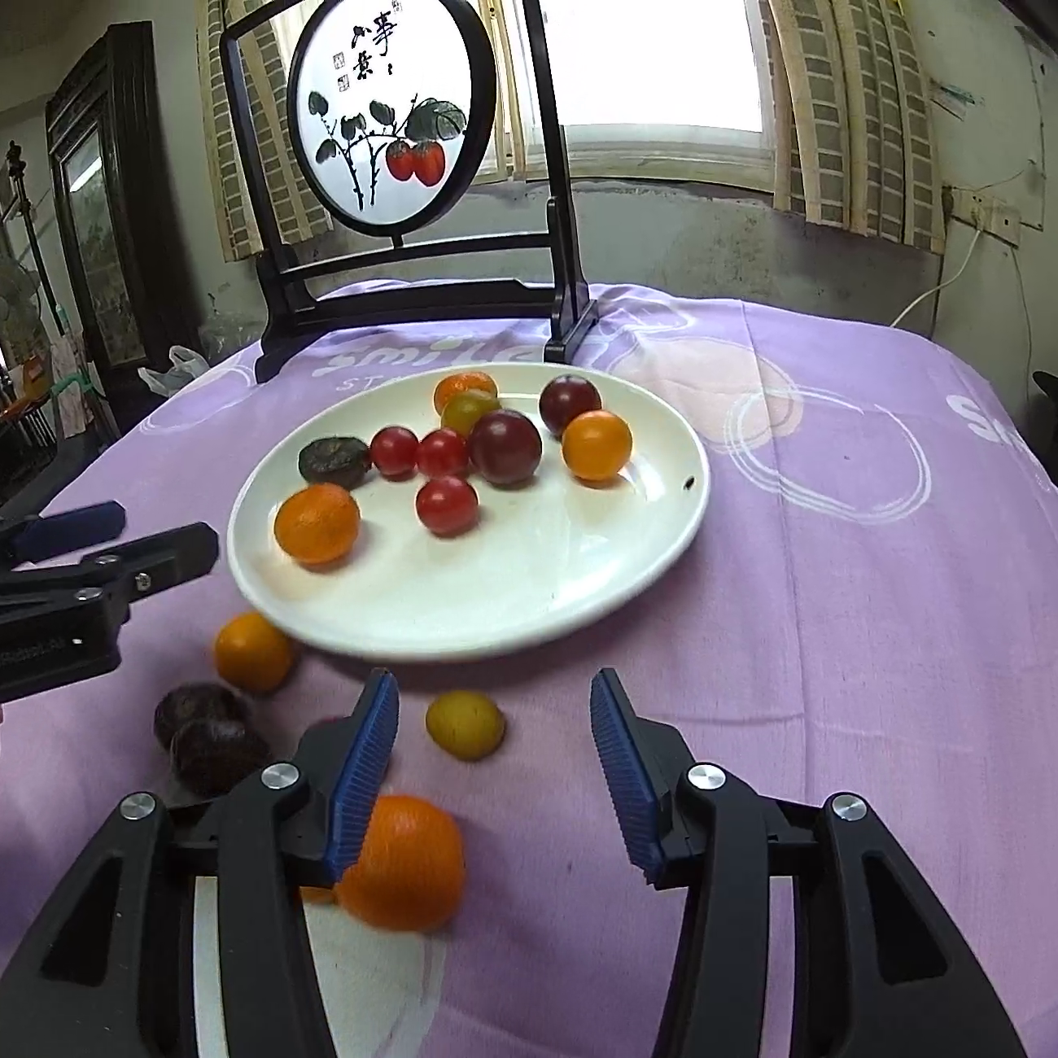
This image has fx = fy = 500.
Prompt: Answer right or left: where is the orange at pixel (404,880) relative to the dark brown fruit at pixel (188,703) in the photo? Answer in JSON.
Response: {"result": "right"}

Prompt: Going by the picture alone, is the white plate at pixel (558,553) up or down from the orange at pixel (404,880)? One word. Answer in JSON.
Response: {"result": "up"}

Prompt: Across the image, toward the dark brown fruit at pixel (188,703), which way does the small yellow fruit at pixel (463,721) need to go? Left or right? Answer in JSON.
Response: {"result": "left"}

